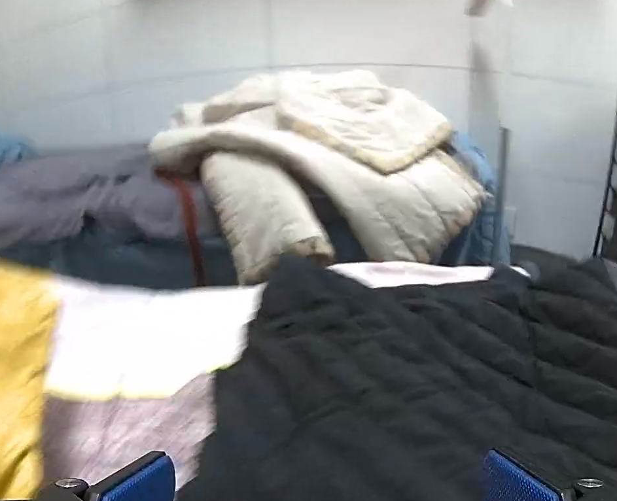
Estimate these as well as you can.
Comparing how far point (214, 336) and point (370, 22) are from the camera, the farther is point (370, 22).
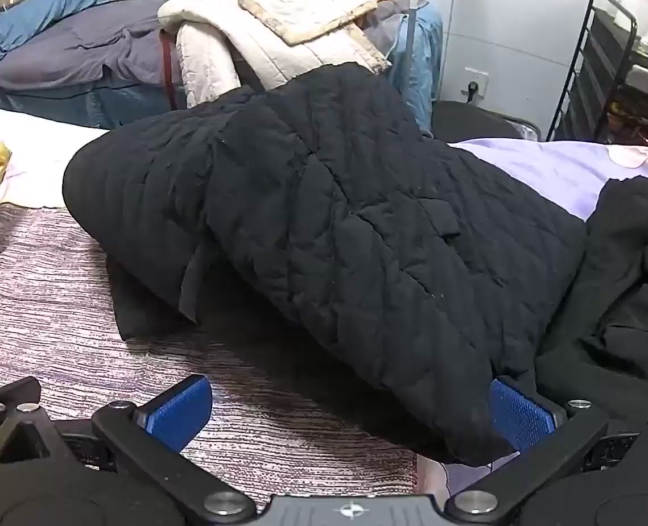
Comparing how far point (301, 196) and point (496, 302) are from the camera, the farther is point (496, 302).
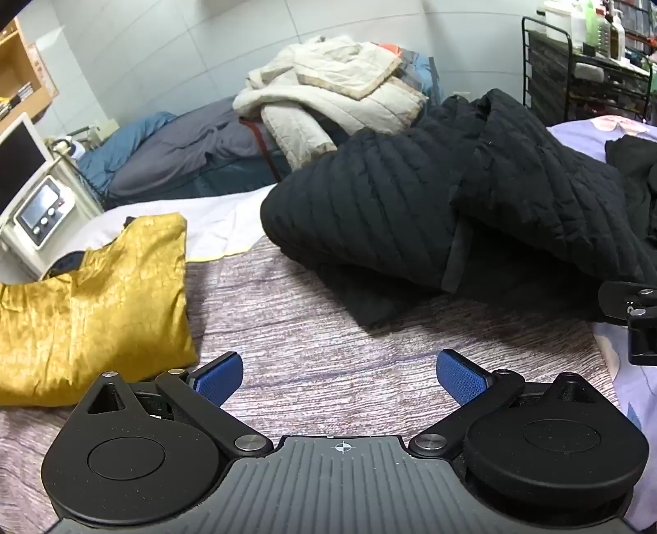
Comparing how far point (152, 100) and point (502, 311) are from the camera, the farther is point (152, 100).
